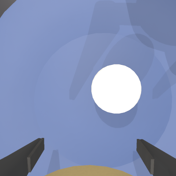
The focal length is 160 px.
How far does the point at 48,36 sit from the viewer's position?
157 millimetres

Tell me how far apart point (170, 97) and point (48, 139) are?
0.14m

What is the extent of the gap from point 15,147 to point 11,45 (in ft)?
0.35

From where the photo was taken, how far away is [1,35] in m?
0.15

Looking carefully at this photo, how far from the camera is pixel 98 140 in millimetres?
174

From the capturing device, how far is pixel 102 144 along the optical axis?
17.5 centimetres

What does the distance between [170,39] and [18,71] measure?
157 millimetres

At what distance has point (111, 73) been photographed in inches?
5.02

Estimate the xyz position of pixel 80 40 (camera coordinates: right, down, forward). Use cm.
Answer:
(-0.8, -4.9, 16.2)

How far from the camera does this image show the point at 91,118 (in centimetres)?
17.1

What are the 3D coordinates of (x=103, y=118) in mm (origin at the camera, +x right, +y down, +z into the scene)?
(17, 34, 171)

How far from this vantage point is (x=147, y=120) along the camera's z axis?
0.17 metres

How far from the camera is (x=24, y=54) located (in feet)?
0.52

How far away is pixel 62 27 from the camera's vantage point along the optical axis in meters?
0.16

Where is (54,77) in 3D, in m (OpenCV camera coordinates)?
(-0.036, -0.012, 0.166)

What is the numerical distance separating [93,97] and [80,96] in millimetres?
32
